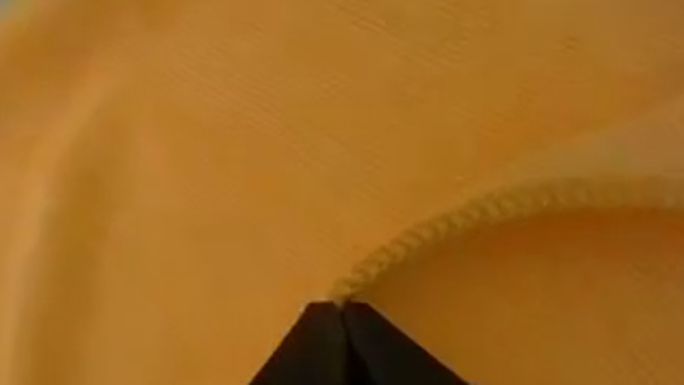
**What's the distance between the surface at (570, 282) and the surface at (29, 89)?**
16.7 cm

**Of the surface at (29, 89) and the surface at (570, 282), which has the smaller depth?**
the surface at (570, 282)

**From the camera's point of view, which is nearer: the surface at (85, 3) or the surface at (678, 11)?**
the surface at (678, 11)

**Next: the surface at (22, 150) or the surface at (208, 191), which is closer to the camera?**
the surface at (208, 191)

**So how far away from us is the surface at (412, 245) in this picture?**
15.4 cm

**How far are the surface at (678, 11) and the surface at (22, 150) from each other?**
18.2 cm

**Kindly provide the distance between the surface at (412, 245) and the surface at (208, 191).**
6.0 cm

